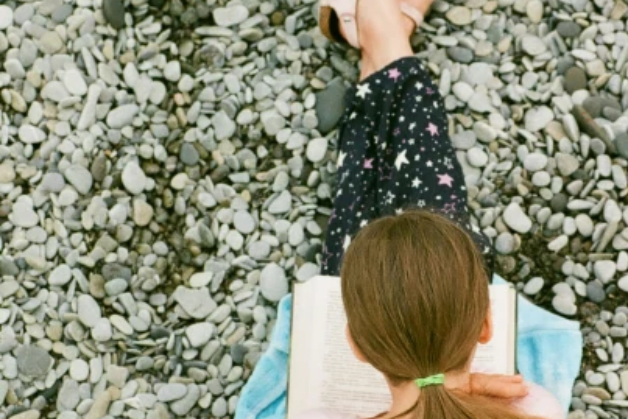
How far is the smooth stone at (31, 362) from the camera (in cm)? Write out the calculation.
Edge pixels: (15, 361), (52, 361)
True size ≈ 8.4 cm
Apparent size = 52 - 15 = 37 px
Focal length ≈ 1020 px
Depth = focal length × true size / apparent size = 1020 × 8.4 / 37 = 231.6 cm
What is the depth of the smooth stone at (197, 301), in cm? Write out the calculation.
Edge pixels: (175, 302), (215, 302)
True size ≈ 9.5 cm
Apparent size = 215 - 175 = 40 px
Depth = focal length × true size / apparent size = 1020 × 9.5 / 40 = 242.2 cm
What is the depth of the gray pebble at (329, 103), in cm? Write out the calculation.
Edge pixels: (333, 79), (326, 134)
True size ≈ 13.8 cm
Apparent size = √((333 - 326)² + (134 - 79)²) = 55 px
Depth = focal length × true size / apparent size = 1020 × 13.8 / 55 = 255.9 cm
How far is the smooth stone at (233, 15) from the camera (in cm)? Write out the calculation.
Edge pixels: (213, 21), (248, 9)
True size ≈ 9.2 cm
Apparent size = √((248 - 213)² + (21 - 9)²) = 37 px
Depth = focal length × true size / apparent size = 1020 × 9.2 / 37 = 253.6 cm
